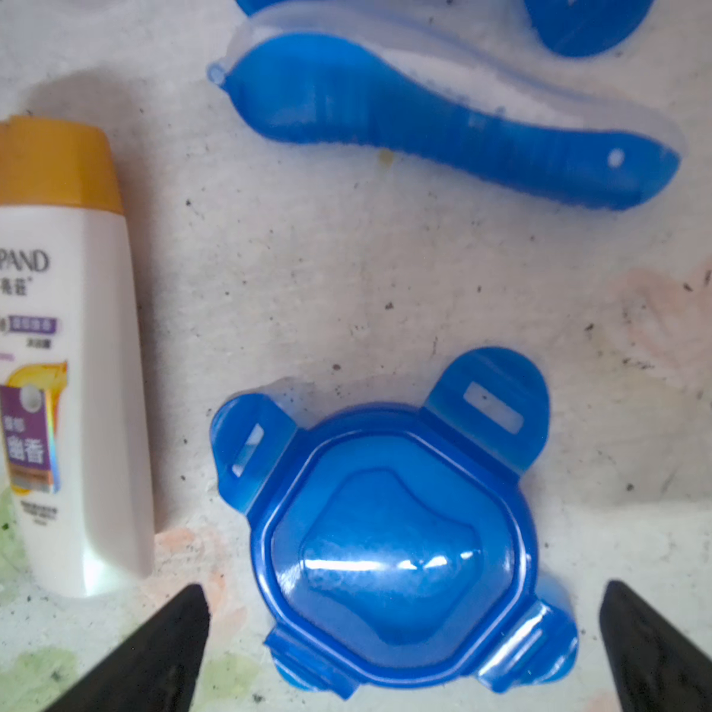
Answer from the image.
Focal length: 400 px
gripper advance needed to reach the blue lid at pixel (392, 530): 0.9 in
